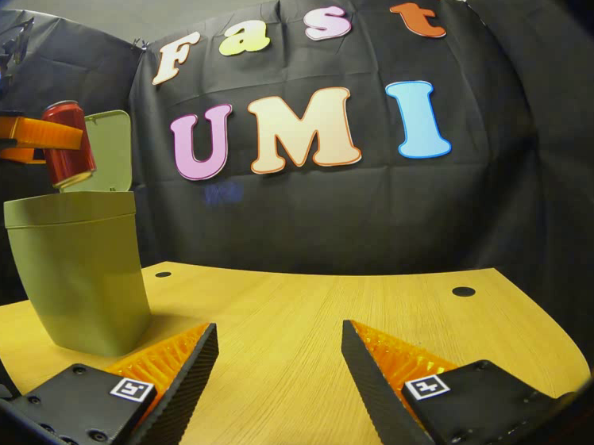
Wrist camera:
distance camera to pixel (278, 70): 830 mm
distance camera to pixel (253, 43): 857 mm
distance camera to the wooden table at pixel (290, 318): 461 mm
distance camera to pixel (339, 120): 776 mm
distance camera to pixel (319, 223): 814 mm
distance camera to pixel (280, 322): 444 mm
